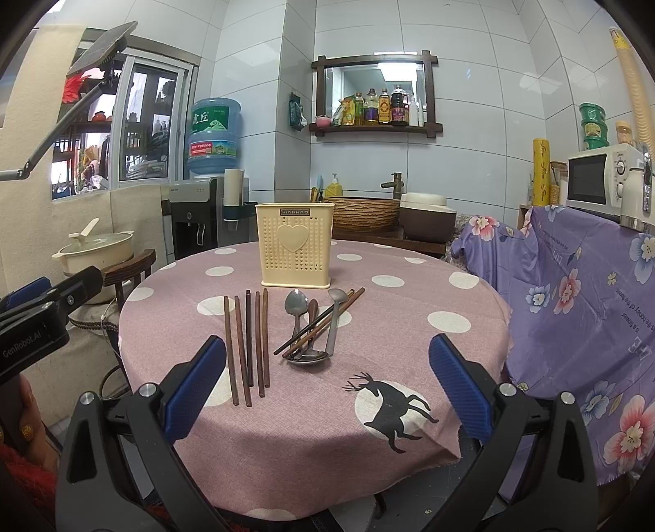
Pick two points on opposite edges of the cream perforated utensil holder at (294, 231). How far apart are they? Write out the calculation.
Real span ≈ 13.2 cm
Opposite edges: (259, 244), (330, 246)
Span in the image = sqrt((330 - 259)^2 + (246 - 244)^2) = 71 px
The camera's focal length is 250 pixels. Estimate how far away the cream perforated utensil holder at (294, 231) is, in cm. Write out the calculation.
Distance from the camera = focal length * real span / span in the image = 250 * 13.2 / 71 = 46.5 cm
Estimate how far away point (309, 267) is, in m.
0.47
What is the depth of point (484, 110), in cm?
101.3
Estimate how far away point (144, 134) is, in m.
0.94
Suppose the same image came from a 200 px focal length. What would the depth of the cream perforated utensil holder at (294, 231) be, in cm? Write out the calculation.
Distance from the camera = focal length * real span / span in the image = 200 * 13.2 / 71 = 37.2 cm
